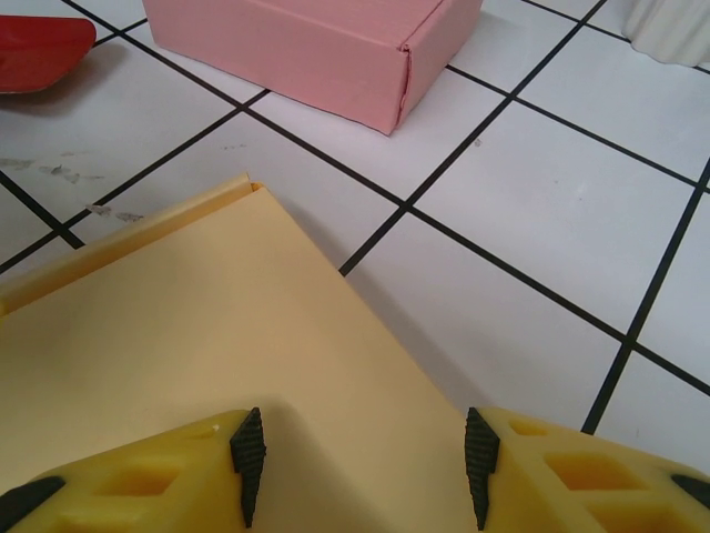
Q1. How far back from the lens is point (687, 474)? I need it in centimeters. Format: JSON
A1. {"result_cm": 6.2}

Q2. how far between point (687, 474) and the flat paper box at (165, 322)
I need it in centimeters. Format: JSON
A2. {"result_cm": 10.9}

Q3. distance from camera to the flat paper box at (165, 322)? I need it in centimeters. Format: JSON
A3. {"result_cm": 11.1}

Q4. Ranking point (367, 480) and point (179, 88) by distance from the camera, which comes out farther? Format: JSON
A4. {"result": "point (179, 88)"}

